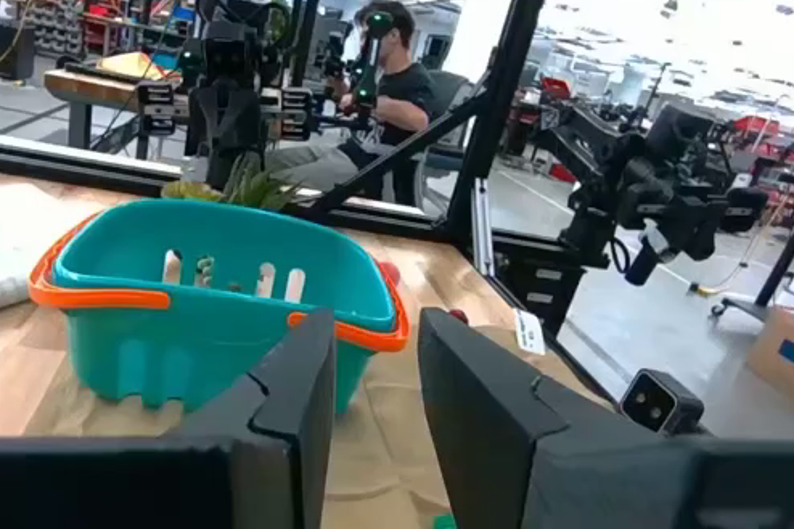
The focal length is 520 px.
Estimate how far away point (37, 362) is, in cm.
35.3
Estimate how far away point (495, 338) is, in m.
0.534
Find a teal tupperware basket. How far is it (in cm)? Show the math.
Pixel: (167, 338)
Endpoints: (39, 303), (400, 306)
Apparent size = sqrt((400 - 39)^2 + (306 - 303)^2) = 361 px
Real size: about 21.8 cm
Depth = focal length * real size / apparent size = 520 * 21.8 / 361 = 31.4 cm
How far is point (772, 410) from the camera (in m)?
2.447
